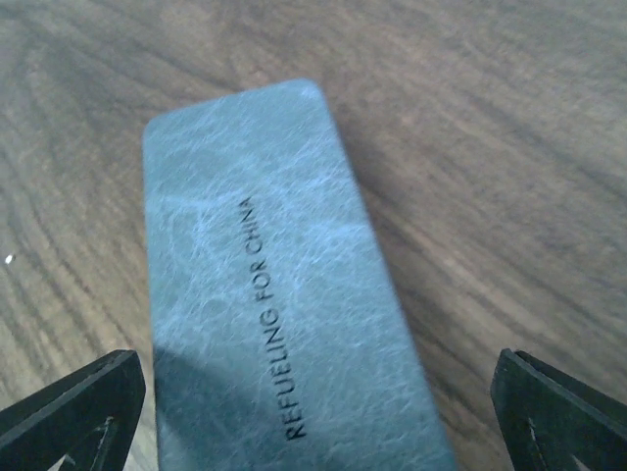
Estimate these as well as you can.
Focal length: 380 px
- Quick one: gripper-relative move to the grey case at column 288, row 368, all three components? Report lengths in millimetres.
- Left: 7mm, up: 3mm and back: 2mm.
